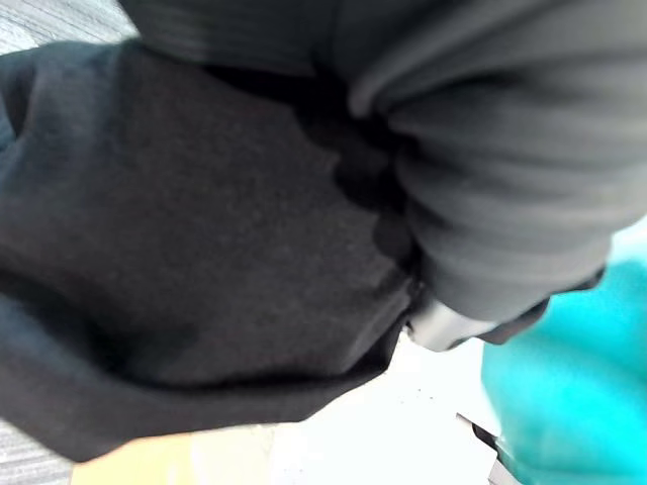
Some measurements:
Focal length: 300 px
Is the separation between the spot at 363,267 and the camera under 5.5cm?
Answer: Nope
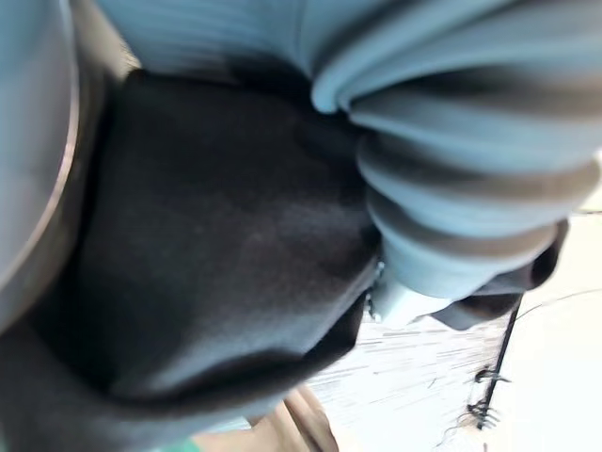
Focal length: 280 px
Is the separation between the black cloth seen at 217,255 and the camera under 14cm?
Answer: Yep
